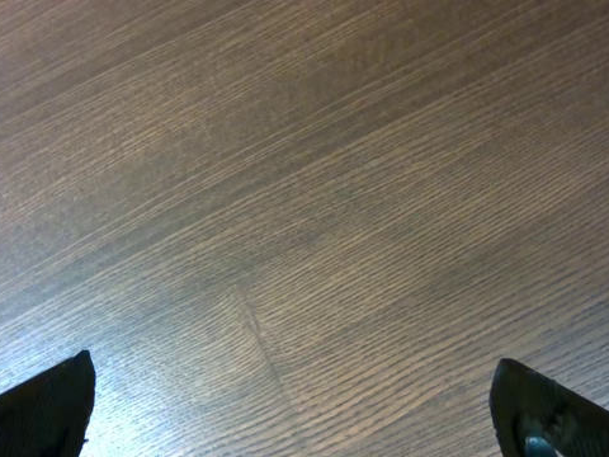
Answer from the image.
**Question:** Checking: how far is the spot at 268,177 from my camera right now? Spell it out.
**Answer:** Two hundred forty-two millimetres

**Question:** The spot at 249,344 is less than 90 millimetres from camera, true? Write 1 for yes and 0 for no.
**Answer:** 0

**Question:** For this image, determine the depth of the spot at 240,64. Spell it out.
**Answer:** Two hundred fifty-nine millimetres

**Question:** How far does the camera sit from the spot at 56,320? Spell it out.
**Answer:** Two hundred forty millimetres

